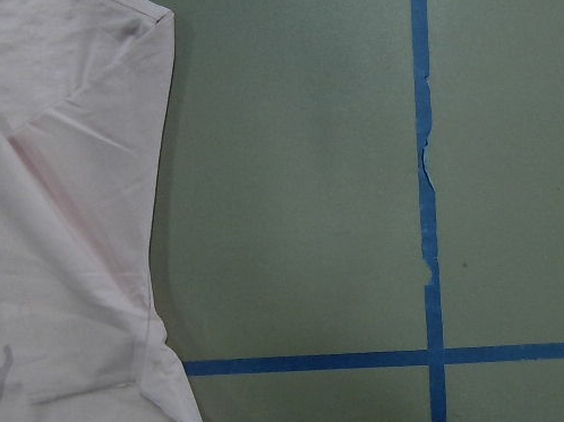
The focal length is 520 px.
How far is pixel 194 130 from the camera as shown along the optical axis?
339mm

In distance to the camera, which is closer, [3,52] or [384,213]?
[384,213]

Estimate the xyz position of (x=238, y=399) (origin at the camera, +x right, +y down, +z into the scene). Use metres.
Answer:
(-0.028, 0.121, 0.336)

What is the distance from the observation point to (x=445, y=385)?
0.324 meters

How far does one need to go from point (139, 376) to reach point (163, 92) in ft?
0.592

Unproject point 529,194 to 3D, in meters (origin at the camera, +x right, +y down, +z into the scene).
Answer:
(0.154, -0.011, 0.320)

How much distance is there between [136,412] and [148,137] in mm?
178

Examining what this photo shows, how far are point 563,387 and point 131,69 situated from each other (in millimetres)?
339

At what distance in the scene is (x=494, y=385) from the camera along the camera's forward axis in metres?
0.321

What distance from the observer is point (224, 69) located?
1.107 ft

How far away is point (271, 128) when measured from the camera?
334 mm

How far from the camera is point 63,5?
0.346m

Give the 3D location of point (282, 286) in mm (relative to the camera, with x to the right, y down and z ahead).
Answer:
(0, 48, 333)

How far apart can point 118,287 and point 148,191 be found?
64 mm

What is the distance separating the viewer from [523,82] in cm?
32.1

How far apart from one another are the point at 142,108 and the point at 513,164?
0.779 feet

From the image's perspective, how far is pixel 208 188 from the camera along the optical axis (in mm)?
338

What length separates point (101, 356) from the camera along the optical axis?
340mm

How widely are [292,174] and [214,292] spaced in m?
0.091
